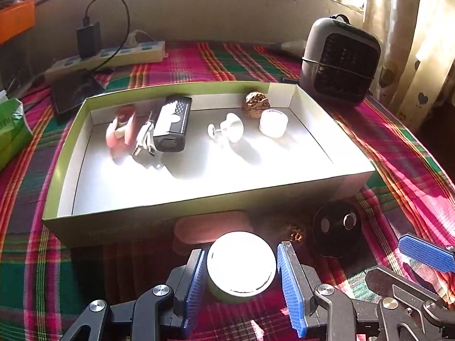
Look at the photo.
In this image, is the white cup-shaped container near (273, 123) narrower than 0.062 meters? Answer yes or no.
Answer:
Yes.
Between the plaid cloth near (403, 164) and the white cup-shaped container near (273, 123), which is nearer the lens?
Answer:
white cup-shaped container
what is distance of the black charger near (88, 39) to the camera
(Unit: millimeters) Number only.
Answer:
251
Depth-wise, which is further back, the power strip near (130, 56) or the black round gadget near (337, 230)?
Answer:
power strip
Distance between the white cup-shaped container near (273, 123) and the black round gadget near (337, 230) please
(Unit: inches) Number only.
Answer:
4.8
